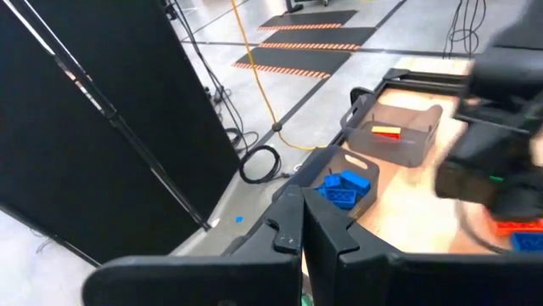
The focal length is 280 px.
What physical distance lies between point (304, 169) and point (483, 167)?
13.98 inches

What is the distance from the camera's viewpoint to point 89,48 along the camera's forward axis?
1057mm

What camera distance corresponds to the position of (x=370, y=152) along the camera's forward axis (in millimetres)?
658

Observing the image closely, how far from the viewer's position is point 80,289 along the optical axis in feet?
5.47

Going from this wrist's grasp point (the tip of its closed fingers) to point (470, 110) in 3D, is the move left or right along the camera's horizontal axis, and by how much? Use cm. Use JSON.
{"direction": "right", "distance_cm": 21.2}

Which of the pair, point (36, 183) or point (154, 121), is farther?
point (154, 121)

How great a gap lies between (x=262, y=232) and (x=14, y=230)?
3.18 meters

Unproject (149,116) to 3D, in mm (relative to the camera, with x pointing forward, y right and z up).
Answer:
(1313, -595, 190)

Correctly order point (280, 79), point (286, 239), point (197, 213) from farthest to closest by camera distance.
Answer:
point (280, 79) > point (197, 213) > point (286, 239)

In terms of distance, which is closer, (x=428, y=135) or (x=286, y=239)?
(x=286, y=239)

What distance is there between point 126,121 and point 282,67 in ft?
7.13

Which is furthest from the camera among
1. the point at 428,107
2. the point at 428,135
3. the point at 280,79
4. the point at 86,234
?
the point at 280,79

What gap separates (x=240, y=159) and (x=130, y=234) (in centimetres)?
89.2

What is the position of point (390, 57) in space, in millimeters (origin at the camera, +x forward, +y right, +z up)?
(2614, 1118, 938)

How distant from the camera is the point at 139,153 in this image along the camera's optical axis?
1.29m

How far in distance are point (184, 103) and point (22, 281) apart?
5.616 feet

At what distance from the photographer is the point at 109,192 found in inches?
50.29

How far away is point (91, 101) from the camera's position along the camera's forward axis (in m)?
1.09

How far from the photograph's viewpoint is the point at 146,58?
1.26m

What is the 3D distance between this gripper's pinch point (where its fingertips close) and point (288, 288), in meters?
0.07

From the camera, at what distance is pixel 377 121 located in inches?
28.40

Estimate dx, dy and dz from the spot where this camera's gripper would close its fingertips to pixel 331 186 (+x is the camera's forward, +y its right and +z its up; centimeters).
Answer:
(47.6, 11.2, -4.7)

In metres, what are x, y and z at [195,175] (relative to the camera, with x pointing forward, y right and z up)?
(1.611, -0.458, -0.116)

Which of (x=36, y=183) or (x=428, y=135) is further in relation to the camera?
(x=36, y=183)

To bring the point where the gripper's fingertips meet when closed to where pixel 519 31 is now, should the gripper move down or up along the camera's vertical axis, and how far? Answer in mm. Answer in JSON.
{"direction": "up", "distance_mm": 149}

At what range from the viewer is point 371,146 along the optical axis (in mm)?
641

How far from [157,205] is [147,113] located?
49.1 centimetres
